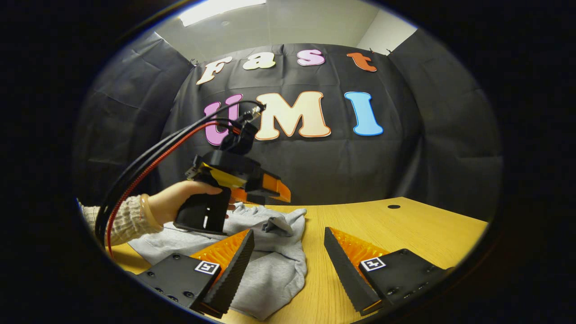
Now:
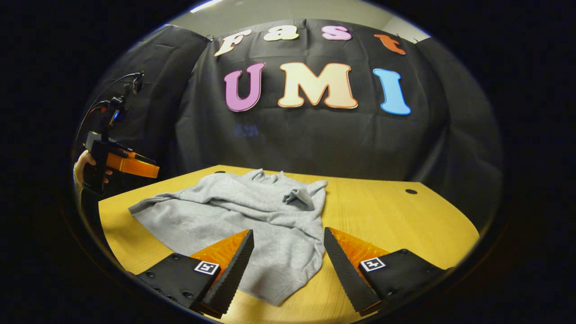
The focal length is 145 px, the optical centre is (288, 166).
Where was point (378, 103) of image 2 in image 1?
[350, 127]
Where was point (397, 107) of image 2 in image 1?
[370, 128]
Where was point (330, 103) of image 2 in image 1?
[304, 133]
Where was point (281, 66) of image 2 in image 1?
[258, 98]
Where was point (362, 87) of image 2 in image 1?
[334, 113]
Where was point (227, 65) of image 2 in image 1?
[208, 96]
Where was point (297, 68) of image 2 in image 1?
[272, 99]
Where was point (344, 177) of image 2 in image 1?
[324, 204]
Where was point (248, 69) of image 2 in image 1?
[227, 101]
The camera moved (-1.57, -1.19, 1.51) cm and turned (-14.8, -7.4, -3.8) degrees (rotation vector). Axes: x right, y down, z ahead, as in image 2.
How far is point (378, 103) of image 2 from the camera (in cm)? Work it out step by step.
Match in image 1: (350, 127)
Lens distortion: too large to triangulate
Depth: about 51.3 cm
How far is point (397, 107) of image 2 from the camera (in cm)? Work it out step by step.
Match in image 1: (370, 128)
Lens distortion: too large to triangulate
Depth: about 48.3 cm
